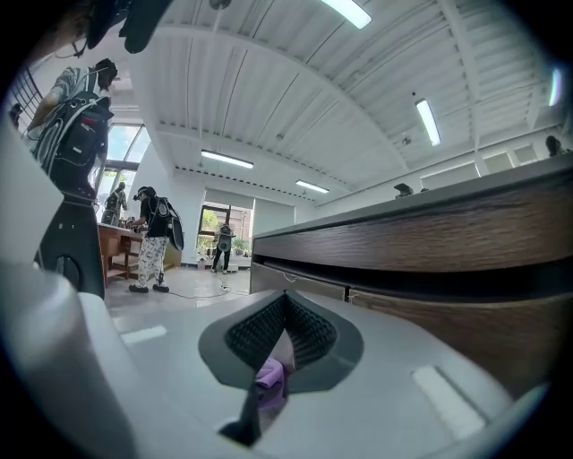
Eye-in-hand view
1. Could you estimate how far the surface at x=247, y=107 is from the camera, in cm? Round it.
183
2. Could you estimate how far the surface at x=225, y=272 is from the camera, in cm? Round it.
325
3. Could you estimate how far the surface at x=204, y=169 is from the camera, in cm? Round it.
370
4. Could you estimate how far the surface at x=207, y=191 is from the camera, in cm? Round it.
411
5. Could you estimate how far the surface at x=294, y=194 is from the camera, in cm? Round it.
529
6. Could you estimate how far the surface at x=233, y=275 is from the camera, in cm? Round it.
307
